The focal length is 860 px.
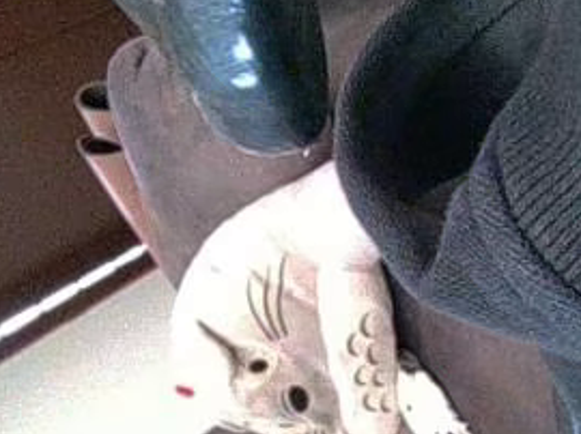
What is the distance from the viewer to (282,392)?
0.823 meters

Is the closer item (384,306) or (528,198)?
(528,198)

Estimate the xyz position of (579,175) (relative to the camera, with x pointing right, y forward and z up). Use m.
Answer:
(0.023, 0.065, 0.003)

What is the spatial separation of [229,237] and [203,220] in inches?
2.30

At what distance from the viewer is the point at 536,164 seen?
2.70 inches

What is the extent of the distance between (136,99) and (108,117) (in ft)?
0.359

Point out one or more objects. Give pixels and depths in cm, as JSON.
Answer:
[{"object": "cat plush", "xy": [293, 359], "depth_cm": 80.7}]

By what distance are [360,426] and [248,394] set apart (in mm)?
136

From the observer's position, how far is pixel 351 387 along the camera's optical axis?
2.768 feet

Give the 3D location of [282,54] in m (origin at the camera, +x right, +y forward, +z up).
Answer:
(-0.001, 0.075, 0.014)

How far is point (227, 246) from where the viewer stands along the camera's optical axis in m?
0.781

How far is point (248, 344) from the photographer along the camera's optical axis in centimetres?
79.0

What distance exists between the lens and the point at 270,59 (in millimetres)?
75

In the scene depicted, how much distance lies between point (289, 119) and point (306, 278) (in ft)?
2.277

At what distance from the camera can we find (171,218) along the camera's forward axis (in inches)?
34.09

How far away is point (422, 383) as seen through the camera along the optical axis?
2.765 ft

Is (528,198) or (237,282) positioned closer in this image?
(528,198)
